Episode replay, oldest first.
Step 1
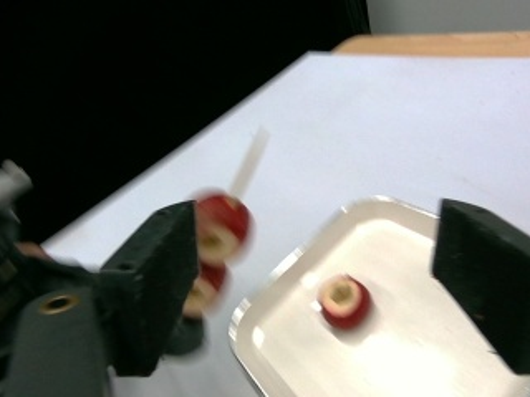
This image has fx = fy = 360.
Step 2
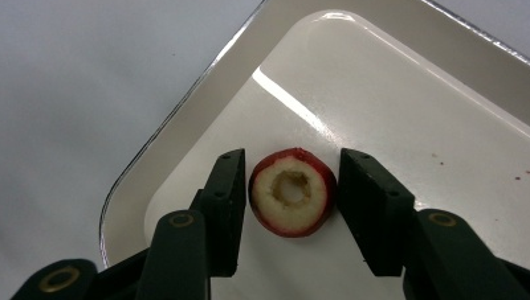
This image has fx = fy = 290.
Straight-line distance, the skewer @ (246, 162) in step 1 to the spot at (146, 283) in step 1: 363 mm.
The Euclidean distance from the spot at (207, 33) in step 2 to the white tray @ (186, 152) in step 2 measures 56 mm.
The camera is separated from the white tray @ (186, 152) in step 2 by 125 mm.
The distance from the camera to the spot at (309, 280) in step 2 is 110 mm.
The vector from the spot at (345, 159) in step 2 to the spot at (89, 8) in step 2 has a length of 149 mm.
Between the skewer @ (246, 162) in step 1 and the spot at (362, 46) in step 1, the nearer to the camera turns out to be the skewer @ (246, 162) in step 1.
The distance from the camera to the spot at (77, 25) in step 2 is 148 mm.
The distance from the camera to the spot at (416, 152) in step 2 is 108 mm.
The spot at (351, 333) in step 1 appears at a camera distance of 213 mm.
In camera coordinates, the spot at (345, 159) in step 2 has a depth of 90 mm.
